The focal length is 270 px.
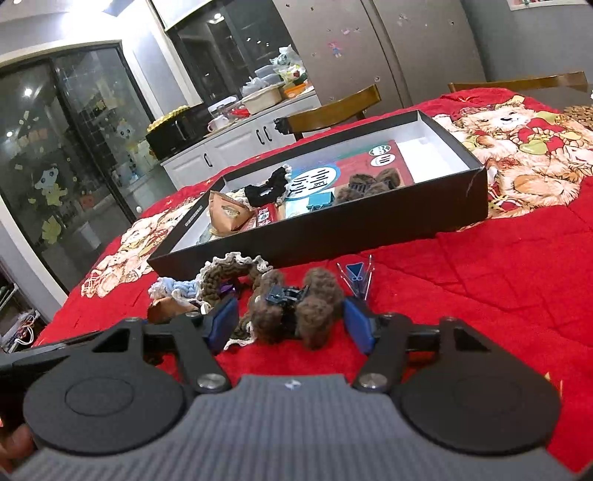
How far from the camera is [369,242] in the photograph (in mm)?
199

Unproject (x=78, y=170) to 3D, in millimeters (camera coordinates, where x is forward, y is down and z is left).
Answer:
(1413, -436, 1456)

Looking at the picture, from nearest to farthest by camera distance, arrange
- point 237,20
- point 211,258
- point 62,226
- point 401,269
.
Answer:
point 401,269 < point 211,258 < point 62,226 < point 237,20

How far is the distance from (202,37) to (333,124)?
5.668ft

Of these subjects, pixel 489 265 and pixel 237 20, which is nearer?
pixel 489 265

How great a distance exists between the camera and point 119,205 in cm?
172.4

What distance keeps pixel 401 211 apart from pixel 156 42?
2663 mm

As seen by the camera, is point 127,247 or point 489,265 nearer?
point 489,265

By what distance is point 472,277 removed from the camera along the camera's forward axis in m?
0.14

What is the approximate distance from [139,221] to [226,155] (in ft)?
4.63

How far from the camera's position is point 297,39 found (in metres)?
1.11

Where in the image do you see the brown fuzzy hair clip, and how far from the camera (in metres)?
(297, 315), 0.136 metres

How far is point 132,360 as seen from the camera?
0.187 ft

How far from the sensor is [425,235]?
0.608 ft

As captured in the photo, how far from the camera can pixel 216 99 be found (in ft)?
7.07

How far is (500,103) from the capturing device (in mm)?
326

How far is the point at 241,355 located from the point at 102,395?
13.3cm

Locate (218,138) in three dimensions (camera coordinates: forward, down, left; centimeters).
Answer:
(185.9, -70.0, 54.2)
